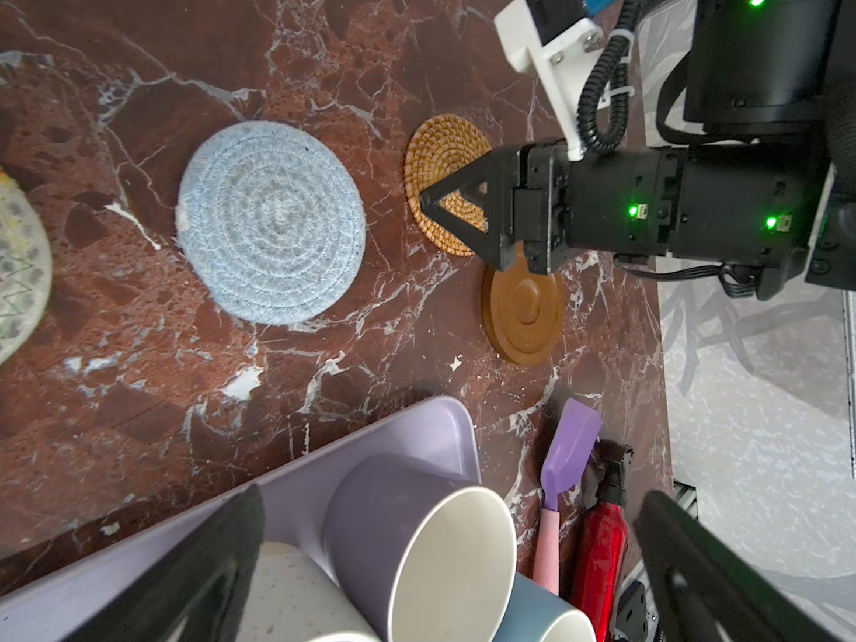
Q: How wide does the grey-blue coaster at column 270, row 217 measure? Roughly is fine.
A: 10 centimetres
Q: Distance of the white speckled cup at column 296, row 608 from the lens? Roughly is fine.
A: 16 centimetres
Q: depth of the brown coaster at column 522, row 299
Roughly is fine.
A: 37 centimetres
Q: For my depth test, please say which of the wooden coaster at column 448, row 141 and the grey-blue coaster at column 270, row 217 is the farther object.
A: the wooden coaster
